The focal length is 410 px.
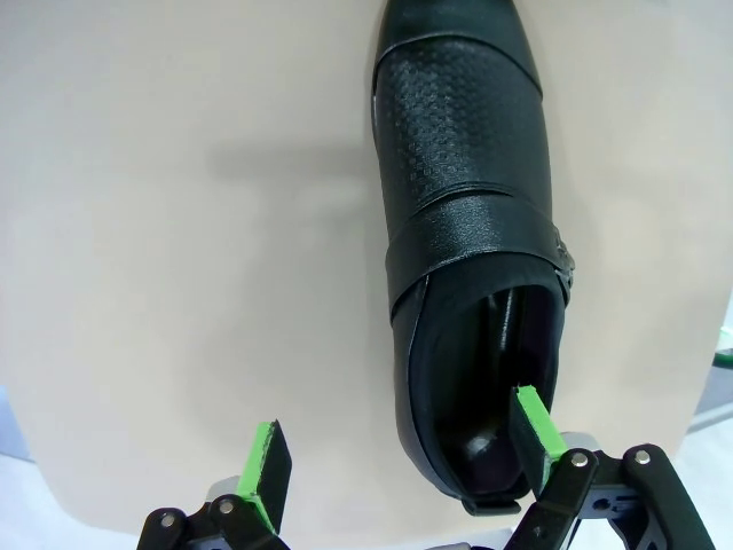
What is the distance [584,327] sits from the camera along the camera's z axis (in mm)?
252

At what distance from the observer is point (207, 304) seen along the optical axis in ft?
0.715

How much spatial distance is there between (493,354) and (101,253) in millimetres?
215

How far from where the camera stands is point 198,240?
0.206 m

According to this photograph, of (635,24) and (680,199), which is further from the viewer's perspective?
(680,199)

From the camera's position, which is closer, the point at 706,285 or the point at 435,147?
the point at 435,147

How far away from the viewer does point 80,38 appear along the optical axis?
157 millimetres

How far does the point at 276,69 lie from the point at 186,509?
30.5 centimetres

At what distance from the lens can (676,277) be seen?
0.250m

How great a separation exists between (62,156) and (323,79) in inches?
6.08

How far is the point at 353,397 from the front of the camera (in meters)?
0.248

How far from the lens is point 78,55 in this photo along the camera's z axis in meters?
0.160

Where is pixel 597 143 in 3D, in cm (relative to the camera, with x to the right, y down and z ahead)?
(13.3, -9.2, 21.2)

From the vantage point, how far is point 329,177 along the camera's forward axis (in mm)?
204

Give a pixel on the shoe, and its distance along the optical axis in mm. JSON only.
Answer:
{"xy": [471, 205], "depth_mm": 142}

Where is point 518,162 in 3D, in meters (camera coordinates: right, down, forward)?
(0.058, -0.055, 0.156)

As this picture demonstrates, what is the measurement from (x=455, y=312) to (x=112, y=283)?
0.628ft

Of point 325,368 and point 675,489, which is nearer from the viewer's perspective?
point 675,489
